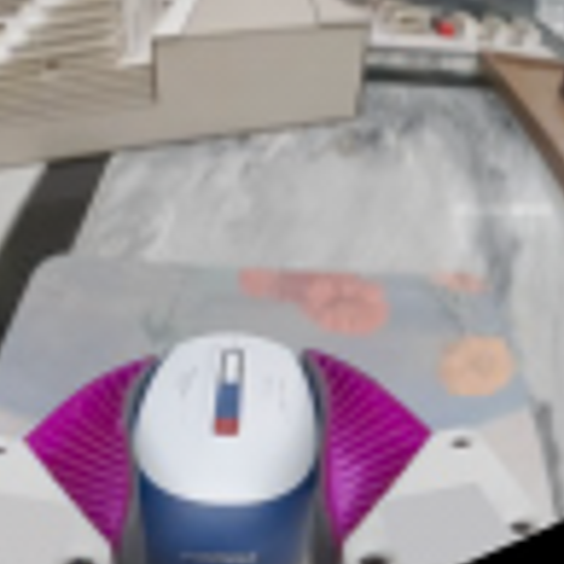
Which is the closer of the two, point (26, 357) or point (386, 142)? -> point (26, 357)
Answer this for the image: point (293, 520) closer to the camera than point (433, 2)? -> yes
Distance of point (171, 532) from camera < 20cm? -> yes
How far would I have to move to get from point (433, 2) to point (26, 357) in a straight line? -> 59.1cm
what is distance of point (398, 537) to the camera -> 8.0cm
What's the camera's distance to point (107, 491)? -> 9.5cm
